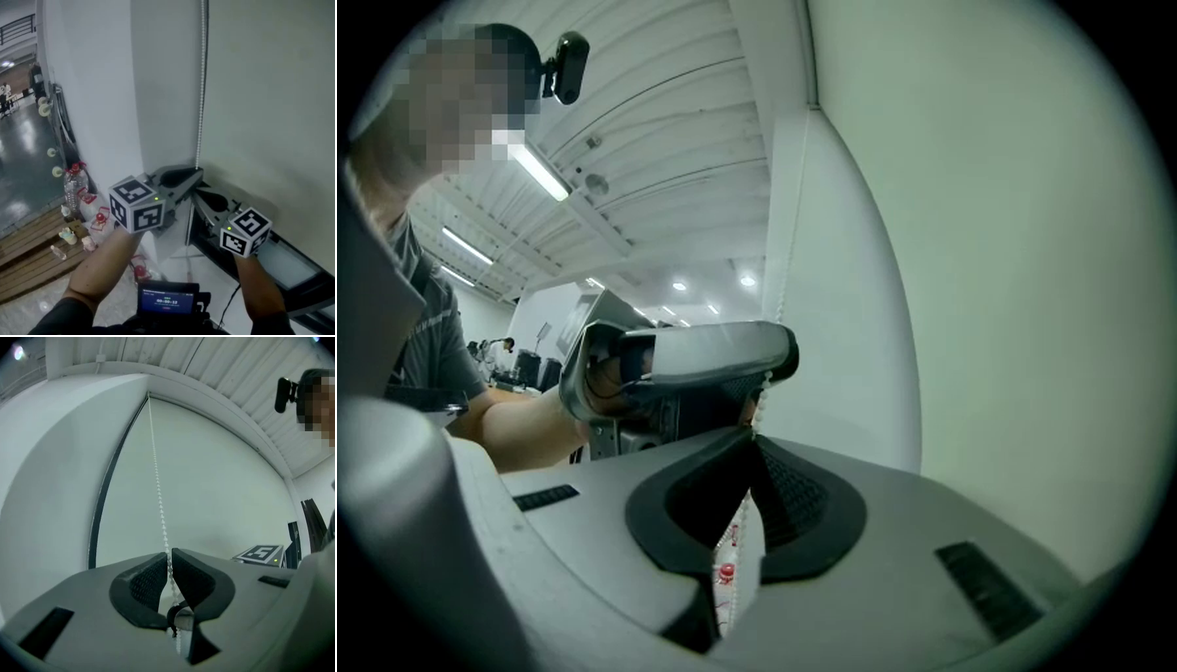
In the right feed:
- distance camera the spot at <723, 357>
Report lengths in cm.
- About 10.1cm from the camera.
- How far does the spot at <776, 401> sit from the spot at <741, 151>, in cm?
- They're about 151.1cm apart.
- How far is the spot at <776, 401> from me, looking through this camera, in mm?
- That's 259mm.
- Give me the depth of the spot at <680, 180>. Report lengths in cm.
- Roughly 125.4cm.
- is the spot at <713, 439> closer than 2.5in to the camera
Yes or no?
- no
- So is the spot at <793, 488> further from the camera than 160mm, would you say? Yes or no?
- no
